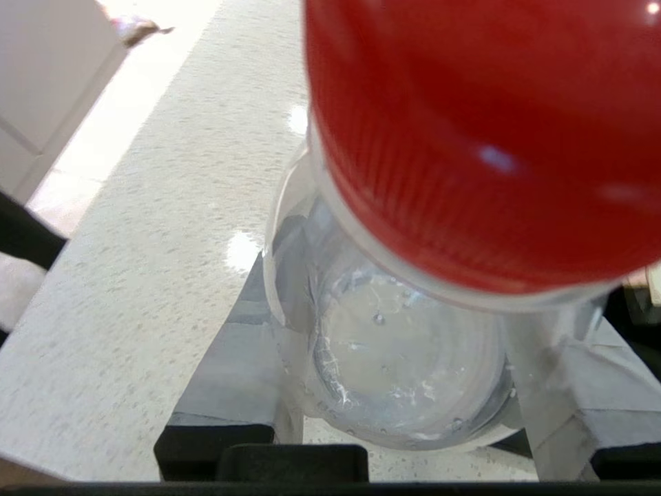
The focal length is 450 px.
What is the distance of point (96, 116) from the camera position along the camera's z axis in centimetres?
159.6

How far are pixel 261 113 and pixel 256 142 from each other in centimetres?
3.6

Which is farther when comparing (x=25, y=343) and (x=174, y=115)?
(x=174, y=115)

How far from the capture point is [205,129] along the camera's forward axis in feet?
1.487

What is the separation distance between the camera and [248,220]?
40.3cm

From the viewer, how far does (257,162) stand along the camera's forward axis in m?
0.431

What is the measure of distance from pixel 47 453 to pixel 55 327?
0.318 feet

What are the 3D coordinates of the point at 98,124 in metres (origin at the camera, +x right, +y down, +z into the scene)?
(-0.783, -0.418, 1.578)

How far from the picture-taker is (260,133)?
1.461 ft

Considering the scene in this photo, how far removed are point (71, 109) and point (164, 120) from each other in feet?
4.482

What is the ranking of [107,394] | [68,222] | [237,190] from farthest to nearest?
1. [68,222]
2. [237,190]
3. [107,394]

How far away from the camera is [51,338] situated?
14.82 inches

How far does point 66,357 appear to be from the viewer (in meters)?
0.368

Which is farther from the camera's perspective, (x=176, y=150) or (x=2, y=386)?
(x=176, y=150)

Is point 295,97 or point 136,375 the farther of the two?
point 295,97

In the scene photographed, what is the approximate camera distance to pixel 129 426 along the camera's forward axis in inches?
13.39

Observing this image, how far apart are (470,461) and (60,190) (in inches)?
61.81

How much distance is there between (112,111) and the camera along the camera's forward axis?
159.0 cm

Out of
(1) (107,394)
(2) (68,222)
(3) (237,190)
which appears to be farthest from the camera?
(2) (68,222)

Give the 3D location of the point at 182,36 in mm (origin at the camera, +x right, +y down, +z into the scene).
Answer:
(-537, -772, 1684)

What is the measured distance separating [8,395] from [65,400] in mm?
46

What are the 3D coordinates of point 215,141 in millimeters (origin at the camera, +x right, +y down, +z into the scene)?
(-110, -103, 446)

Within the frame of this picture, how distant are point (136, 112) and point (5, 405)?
141.2 cm
